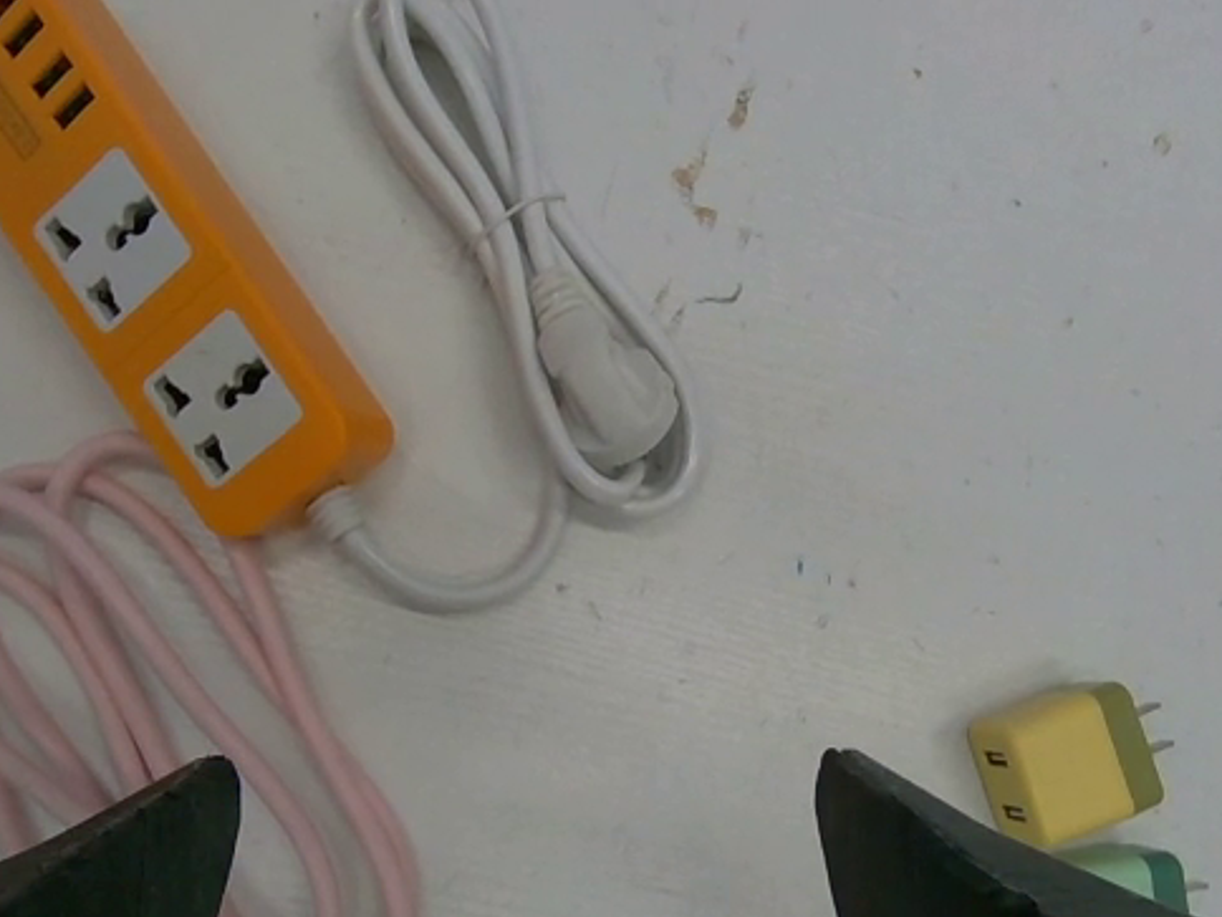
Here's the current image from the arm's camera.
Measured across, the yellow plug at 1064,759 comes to five centimetres.
